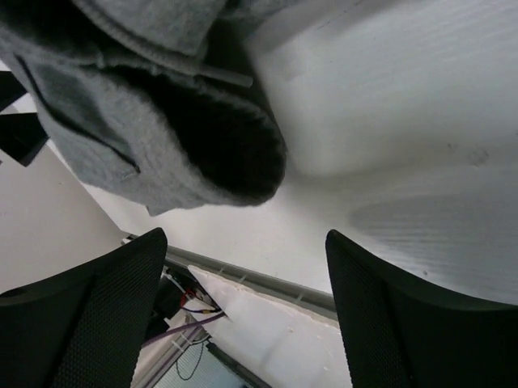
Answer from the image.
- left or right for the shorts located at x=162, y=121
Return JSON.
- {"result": "left"}
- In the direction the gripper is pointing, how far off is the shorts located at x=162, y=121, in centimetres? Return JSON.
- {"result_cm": 1.6}
